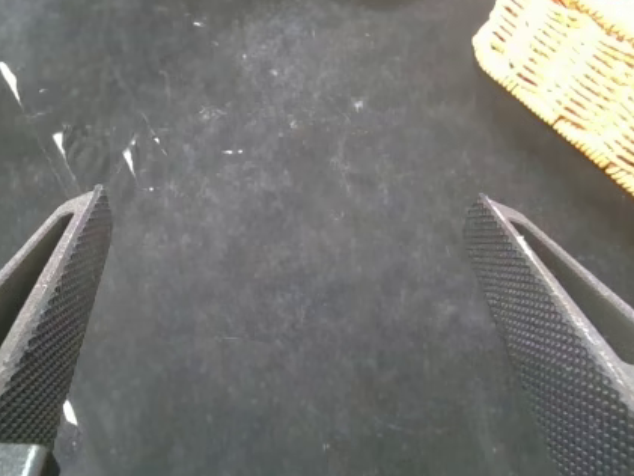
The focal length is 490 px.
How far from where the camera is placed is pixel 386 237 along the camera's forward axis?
0.242m

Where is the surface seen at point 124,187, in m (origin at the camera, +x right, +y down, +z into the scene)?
(-0.104, -0.027, 0.252)

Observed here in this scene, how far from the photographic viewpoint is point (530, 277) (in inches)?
4.01

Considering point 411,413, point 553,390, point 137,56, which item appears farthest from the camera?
point 137,56

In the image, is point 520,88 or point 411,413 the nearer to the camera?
point 411,413

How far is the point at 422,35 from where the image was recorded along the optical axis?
29.6 cm

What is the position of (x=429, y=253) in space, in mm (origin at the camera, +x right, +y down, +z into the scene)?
(52, 7, 239)

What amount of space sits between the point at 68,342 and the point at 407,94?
232mm

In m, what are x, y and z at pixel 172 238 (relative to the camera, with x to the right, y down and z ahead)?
(-0.073, 0.000, 0.241)

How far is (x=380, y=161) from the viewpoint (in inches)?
10.21

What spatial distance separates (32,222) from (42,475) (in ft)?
0.719

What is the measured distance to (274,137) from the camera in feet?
0.872

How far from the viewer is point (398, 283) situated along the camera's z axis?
0.762ft

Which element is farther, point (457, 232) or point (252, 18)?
point (252, 18)

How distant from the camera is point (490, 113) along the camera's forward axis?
0.888ft

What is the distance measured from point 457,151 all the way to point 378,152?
0.129ft

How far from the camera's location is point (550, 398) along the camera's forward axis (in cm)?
9.5

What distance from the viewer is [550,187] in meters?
0.252

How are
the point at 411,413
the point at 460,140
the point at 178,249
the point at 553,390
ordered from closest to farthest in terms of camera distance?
1. the point at 553,390
2. the point at 411,413
3. the point at 178,249
4. the point at 460,140

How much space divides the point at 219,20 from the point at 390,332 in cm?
21.6

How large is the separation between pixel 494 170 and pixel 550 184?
0.085ft

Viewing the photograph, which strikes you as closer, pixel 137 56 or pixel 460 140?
pixel 460 140
